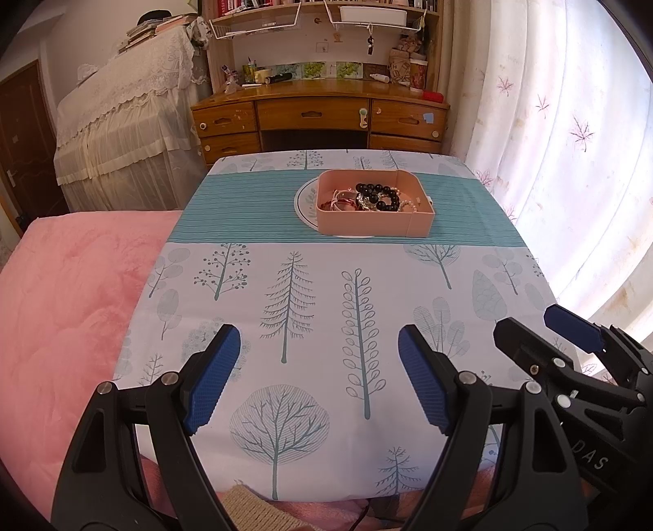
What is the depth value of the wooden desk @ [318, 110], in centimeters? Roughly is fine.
94 centimeters.
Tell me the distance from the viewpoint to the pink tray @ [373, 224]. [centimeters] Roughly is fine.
36 centimeters.
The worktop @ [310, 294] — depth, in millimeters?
313 millimeters.
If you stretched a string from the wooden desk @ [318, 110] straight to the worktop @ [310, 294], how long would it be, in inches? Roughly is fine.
36 inches.
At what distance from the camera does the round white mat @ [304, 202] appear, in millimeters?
445 millimeters.
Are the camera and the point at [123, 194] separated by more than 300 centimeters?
No.
